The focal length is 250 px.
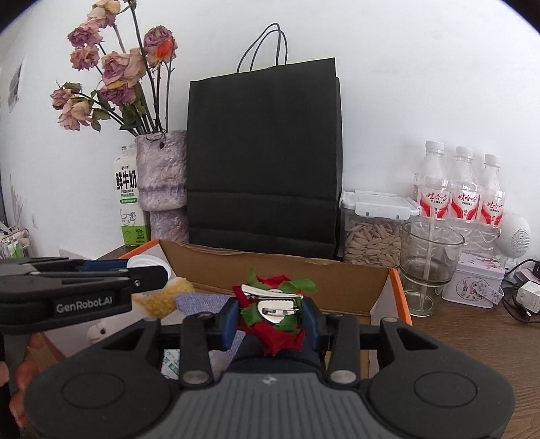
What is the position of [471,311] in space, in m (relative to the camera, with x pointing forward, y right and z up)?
(0.268, 0.292, -0.098)

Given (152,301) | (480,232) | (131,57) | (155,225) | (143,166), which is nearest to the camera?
(152,301)

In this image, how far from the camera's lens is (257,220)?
386mm

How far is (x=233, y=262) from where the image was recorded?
0.321 metres

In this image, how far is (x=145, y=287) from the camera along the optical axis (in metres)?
0.159

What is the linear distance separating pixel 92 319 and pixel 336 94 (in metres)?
0.340

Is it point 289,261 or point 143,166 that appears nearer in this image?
point 289,261

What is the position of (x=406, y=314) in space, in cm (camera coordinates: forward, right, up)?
(17.7, 10.9, -5.7)

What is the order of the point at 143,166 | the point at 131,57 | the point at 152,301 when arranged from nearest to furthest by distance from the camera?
the point at 152,301 < the point at 131,57 < the point at 143,166

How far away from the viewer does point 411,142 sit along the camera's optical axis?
14.16 inches

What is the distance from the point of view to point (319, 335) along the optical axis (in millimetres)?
91

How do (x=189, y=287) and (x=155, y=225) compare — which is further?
(x=155, y=225)

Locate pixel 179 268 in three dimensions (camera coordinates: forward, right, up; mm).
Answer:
(360, -138, -38)

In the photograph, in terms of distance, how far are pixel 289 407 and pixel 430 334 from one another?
284 mm

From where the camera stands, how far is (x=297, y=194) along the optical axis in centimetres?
34.6

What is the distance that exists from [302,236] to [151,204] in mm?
281

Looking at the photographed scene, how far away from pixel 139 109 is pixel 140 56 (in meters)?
0.106

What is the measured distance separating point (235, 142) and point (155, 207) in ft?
0.635

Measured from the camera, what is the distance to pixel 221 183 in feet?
1.269

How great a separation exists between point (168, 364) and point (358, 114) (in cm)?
44.3

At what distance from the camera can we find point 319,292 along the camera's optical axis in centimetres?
29.7

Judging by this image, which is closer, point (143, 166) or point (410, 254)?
point (410, 254)

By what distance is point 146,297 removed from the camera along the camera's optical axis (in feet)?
0.773
